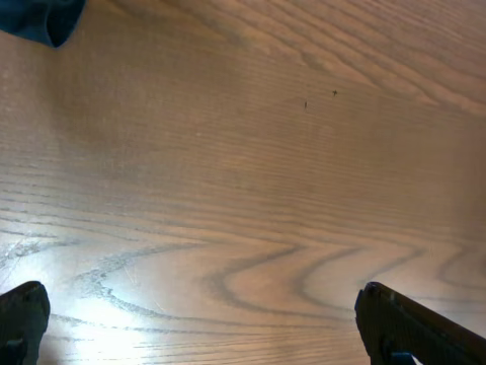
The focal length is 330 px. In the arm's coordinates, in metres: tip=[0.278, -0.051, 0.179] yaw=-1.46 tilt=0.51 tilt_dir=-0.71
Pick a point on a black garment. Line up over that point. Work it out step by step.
Black garment: at (38, 20)
Spot straight below the gripper: (115, 198)
Error right in the picture ≈ -0.050 m
Error up in the picture ≈ 0.125 m
Picture right, in the arm's axes = (cos(yaw), sin(yaw)) = (cos(-1.46), sin(-1.46)) = (0.111, -0.994)
Picture up, in the arm's axes = (-sin(yaw), cos(yaw)) = (0.994, 0.111)
Move = error right · picture right + error up · picture up = -0.050 · (0.111, -0.994) + 0.125 · (0.994, 0.111) = (0.119, 0.064) m
Goal = tip + move = (0.278, -0.051) + (0.119, 0.064) = (0.397, 0.013) m
Distance to move = √(0.119² + 0.064²) = 0.135 m
Lined up already (within 0.02 m)? 0.135 ≥ 0.02, so no
